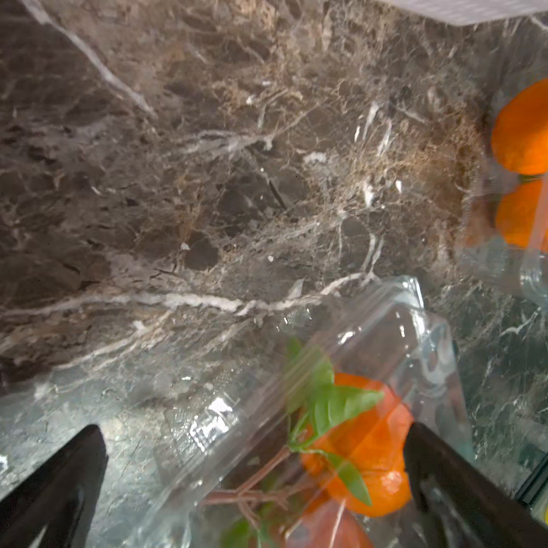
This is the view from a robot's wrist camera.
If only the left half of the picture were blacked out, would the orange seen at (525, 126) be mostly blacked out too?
no
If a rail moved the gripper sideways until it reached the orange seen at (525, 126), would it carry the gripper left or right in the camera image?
right
